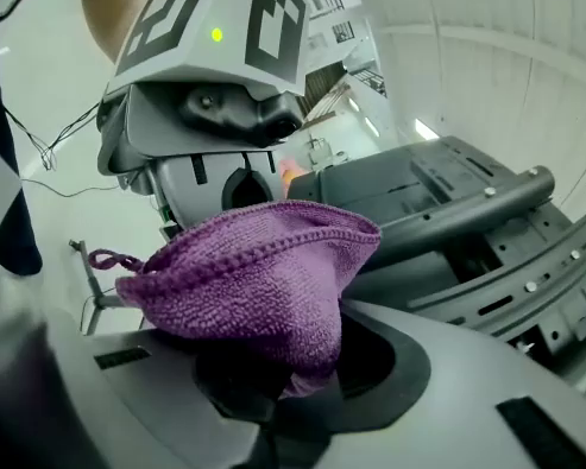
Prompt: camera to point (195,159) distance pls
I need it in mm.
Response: 73mm

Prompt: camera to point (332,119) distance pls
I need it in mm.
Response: 4823mm

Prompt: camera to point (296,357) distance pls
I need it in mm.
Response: 75mm

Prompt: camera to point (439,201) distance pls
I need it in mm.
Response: 241mm

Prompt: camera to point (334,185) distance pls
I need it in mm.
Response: 502mm

